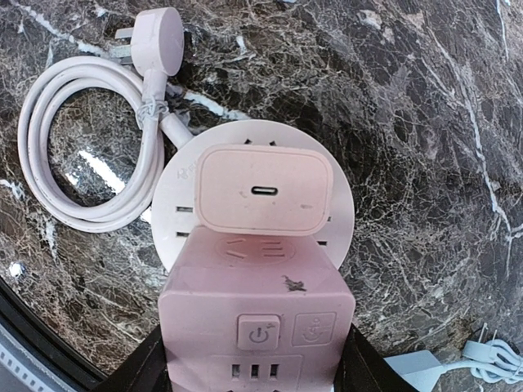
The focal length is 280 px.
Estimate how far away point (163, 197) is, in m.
0.127
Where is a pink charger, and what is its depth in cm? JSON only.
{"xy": [257, 305], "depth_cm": 7.4}
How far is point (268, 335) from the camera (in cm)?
7.5
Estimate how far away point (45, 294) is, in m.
0.168
